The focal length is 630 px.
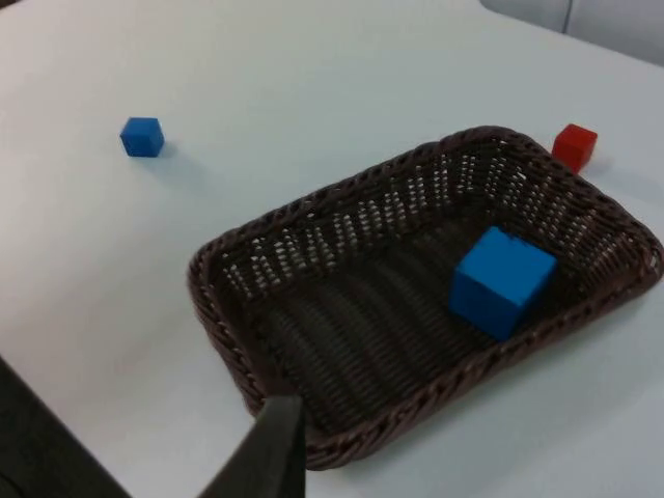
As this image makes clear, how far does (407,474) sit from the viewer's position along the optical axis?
1.327 feet

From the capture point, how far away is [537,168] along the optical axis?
500mm

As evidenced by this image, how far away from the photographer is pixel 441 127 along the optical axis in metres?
0.643

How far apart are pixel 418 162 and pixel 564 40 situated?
0.357 meters

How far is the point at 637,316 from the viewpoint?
475mm

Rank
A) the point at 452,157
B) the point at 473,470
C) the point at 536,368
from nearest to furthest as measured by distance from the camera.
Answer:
the point at 473,470, the point at 536,368, the point at 452,157

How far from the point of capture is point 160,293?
0.516 m

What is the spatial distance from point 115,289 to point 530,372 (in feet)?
1.084

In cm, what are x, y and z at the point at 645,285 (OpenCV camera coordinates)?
(20.7, 1.3, 42.0)

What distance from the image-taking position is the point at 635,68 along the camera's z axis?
693 millimetres

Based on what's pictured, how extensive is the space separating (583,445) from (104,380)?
33.3 centimetres

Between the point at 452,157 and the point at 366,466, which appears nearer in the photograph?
the point at 366,466

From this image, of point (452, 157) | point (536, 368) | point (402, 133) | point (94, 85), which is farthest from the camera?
point (94, 85)

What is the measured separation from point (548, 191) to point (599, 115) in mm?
200

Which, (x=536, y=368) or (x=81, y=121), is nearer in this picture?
(x=536, y=368)

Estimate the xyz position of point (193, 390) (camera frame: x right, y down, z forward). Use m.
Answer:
(-0.098, 0.089, 0.454)

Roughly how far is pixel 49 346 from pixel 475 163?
1.211ft

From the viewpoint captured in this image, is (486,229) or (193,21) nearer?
(486,229)

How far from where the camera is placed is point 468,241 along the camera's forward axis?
52.3 centimetres

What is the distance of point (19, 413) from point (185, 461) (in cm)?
12.8

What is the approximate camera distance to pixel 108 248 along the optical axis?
553 millimetres

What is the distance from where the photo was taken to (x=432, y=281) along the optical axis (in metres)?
0.496

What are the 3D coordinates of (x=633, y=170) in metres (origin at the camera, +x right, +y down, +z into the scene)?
(0.277, -0.088, 0.585)
